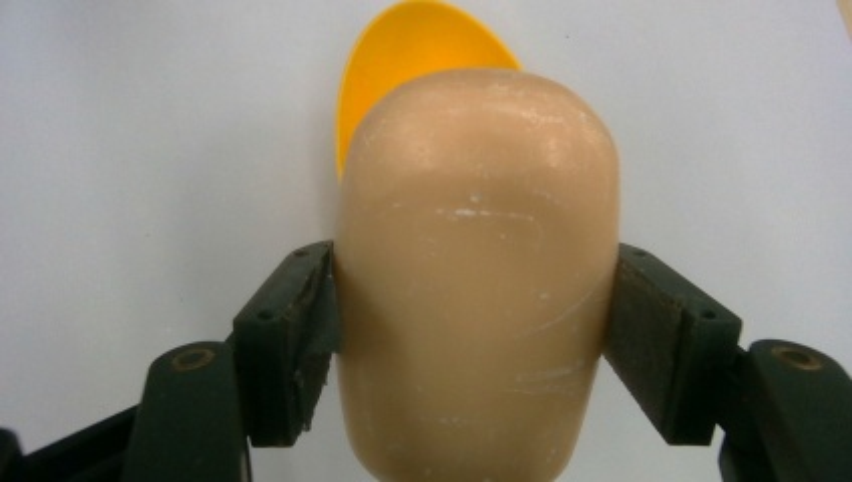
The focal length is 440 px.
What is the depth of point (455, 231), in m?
0.079
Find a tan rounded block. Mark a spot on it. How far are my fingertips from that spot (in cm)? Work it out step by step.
Where the fingertips would meet: pixel (459, 266), depth ≈ 11.2 cm
Tan rounded block: pixel (477, 235), depth ≈ 7.9 cm
Ahead = object depth - fingertip depth = 7.9 - 11.2 = -3.3 cm
Right of the fingertips ≈ 0.1 cm
Down from the fingertips ≈ -0.7 cm
Total distance = √(ahead² + right² + down²) = √((-3.3)² + 0.1² + (-0.7)²) = 3.4 cm
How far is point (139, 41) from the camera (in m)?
0.198
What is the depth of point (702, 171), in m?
0.219
